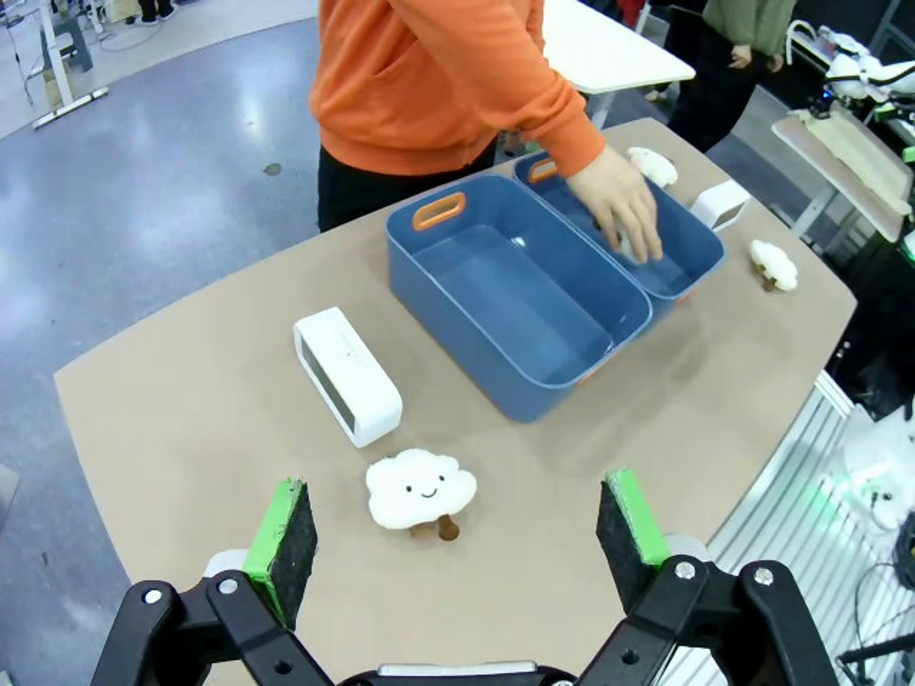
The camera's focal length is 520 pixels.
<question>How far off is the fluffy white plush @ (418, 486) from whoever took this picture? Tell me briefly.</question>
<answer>Roughly 450 millimeters.</answer>
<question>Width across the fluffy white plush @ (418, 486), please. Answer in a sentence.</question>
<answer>It's about 96 millimeters across.</answer>
